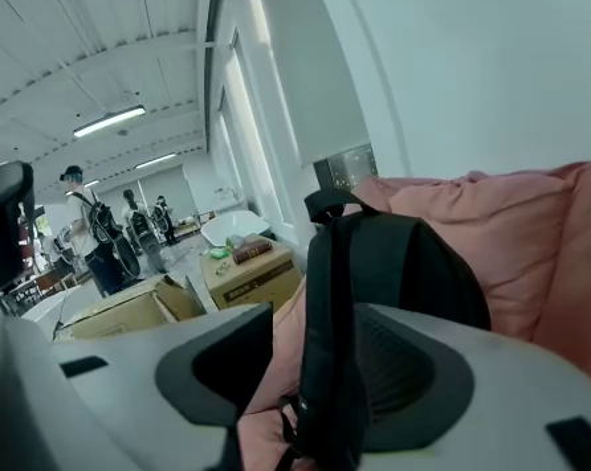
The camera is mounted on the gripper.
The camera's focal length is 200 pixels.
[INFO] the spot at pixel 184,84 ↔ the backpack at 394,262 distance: 4.27 m
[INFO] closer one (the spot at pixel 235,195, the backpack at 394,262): The backpack at 394,262
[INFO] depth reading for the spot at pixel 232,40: 1.59 m
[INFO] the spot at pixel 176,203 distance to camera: 5.56 m
